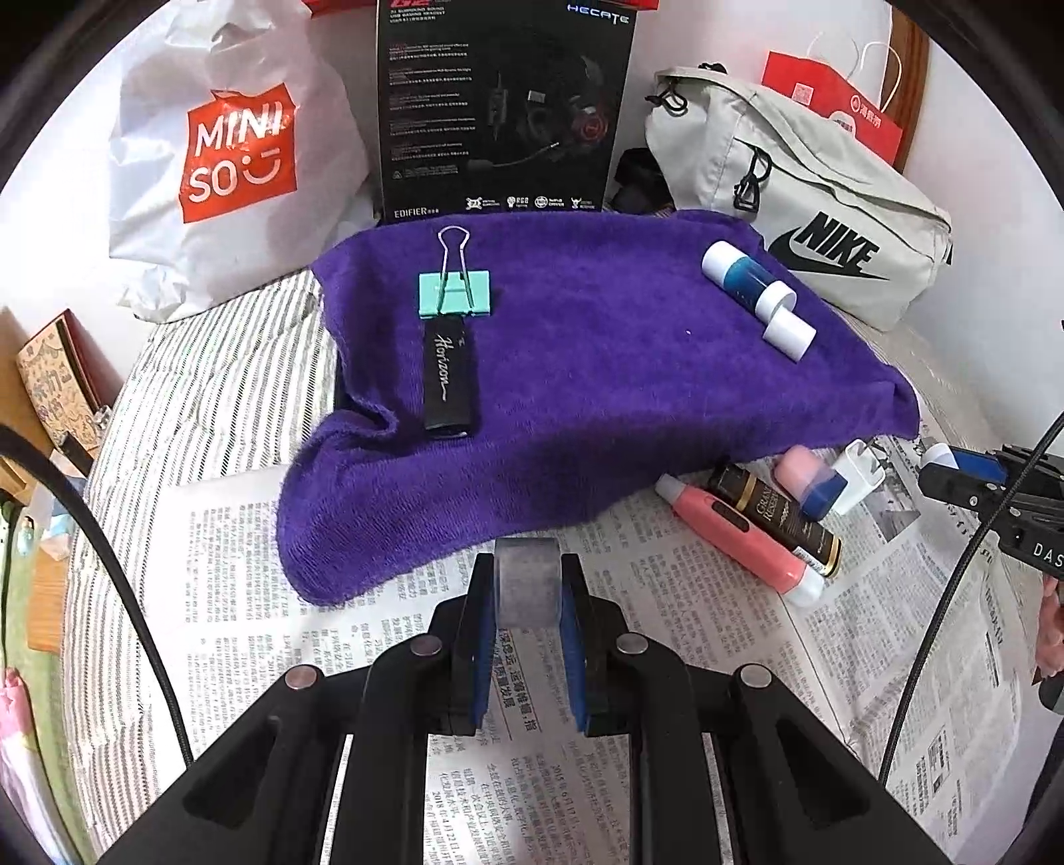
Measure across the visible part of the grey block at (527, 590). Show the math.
Actual span ~ 2.8 cm
Opposite edges: (527, 537), (527, 629)
Apparent span = 629 - 537 = 92 px
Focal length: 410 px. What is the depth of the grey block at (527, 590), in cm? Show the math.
Depth = focal length * actual span / apparent span = 410 * 2.8 / 92 = 12.5 cm
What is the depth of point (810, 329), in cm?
21.8
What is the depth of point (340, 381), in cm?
15.3
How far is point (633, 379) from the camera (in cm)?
20.6
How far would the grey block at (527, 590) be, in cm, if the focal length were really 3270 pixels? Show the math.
Depth = focal length * actual span / apparent span = 3270 * 2.8 / 92 = 99.5 cm
